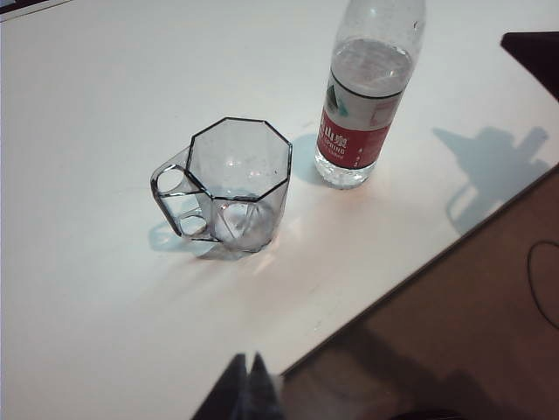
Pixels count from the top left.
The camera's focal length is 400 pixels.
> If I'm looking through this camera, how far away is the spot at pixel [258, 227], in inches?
13.1 inches.
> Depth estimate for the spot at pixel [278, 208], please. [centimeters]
32.8 centimeters.
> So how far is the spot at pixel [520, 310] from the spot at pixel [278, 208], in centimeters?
72.2 centimeters.
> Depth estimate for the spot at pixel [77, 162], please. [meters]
0.412 meters.
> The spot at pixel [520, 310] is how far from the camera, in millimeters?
819 millimeters.
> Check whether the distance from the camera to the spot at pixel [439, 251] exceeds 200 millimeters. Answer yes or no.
Yes.
